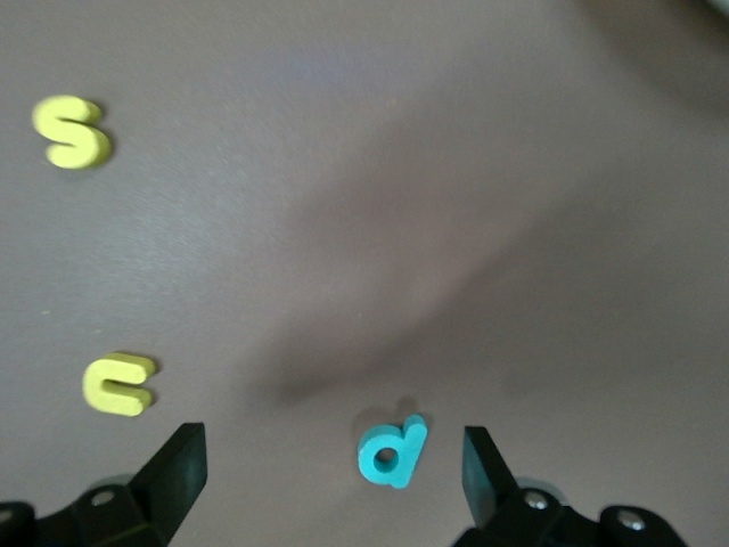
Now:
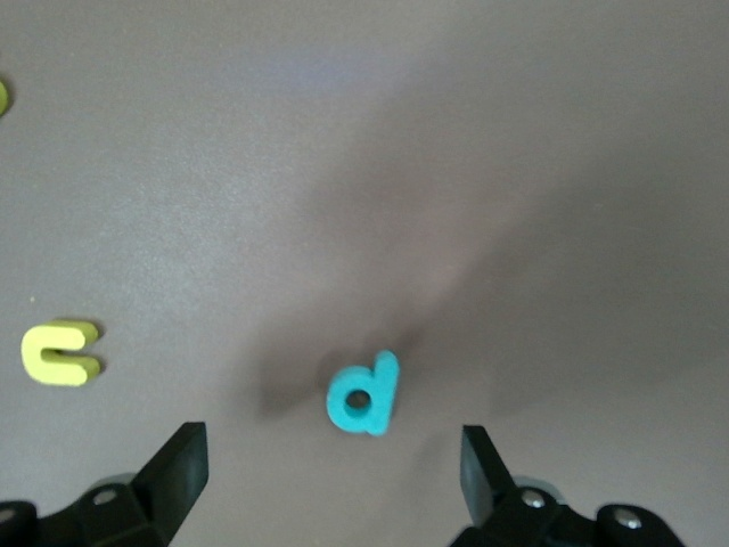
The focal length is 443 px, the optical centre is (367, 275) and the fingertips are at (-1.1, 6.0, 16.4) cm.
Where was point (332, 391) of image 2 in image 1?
[364, 447]
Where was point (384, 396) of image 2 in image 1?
[411, 455]
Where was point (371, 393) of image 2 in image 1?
[399, 452]
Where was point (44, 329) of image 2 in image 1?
[107, 363]
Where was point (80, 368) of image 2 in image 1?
[135, 400]
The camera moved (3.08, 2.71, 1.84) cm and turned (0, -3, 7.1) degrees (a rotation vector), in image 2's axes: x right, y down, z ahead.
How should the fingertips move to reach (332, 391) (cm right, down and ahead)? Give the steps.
In image 1: (364, 447)
Lens distortion: small
Without the rotation = (364, 447) rotated by (0, 3, -7.1) degrees = (408, 445)
Parallax in x = 408 - 332 = 76 px
Pixels from centre = 408 - 367 = 41 px
Depth = (focal length * move right - pixels from centre * move ahead) / parallax = (443 * 3.08 - 41 * 1.84) / 76 = (1364.44 - 75.44) / 76 = 1289 / 76 = 17.0 cm
Right of the camera = (x - centre x) * depth / focal length = (332 - 367) * 17.0 / 443 = -1.3 cm
Down from the camera = (y - centre y) * depth / focal length = (391 - 275) * 17.0 / 443 = 4.5 cm
Offset = (right, down, depth) - fingertips = (-1.3, 4.5, 17.0) - (-1.1, 6.0, 16.4) = (-0.2, -1.5, 0.6) cm
Between the fingers? maybe
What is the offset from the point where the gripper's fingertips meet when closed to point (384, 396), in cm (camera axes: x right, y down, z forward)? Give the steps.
In image 1: (411, 455)
Lens distortion: small
Without the rotation = (411, 455) rotated by (0, 3, -7.1) degrees = (457, 448)
Parallax in x = 457 - 384 = 73 px
Pixels from centre = 457 - 367 = 90 px
Depth = (focal length * move right - pixels from centre * move ahead) / parallax = (443 * 3.08 - 90 * 1.84) / 73 = (1364.44 - 165.6) / 73 = 1198.84 / 73 = 16.4 cm
Right of the camera = (x - centre x) * depth / focal length = (384 - 367) * 16.4 / 443 = 0.6 cm
Down from the camera = (y - centre y) * depth / focal length = (396 - 275) * 16.4 / 443 = 4.5 cm
Offset = (right, down, depth) - fingertips = (0.6, 4.5, 16.4) - (-1.1, 6.0, 16.4) = (1.7, -1.5, 0.0) cm
Between the fingers? maybe
